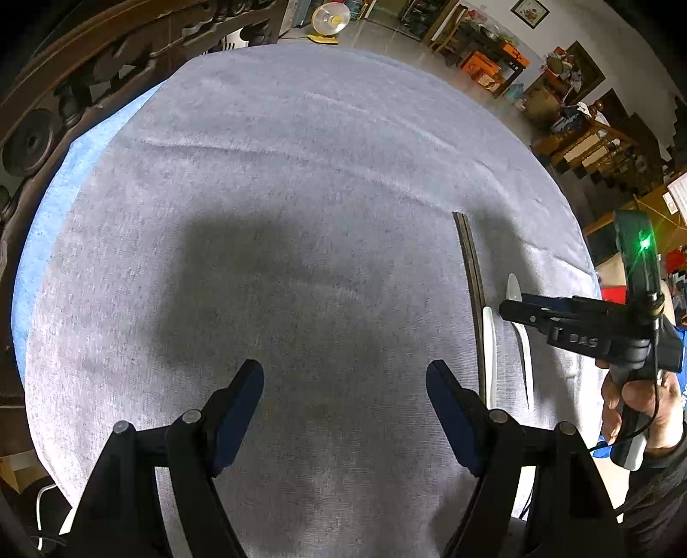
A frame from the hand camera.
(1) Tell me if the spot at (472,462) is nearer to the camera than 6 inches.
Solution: yep
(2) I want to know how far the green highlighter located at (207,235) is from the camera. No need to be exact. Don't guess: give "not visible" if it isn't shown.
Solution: not visible
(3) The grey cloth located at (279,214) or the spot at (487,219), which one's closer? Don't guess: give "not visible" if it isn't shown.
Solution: the grey cloth located at (279,214)
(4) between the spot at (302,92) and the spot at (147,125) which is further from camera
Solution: the spot at (302,92)
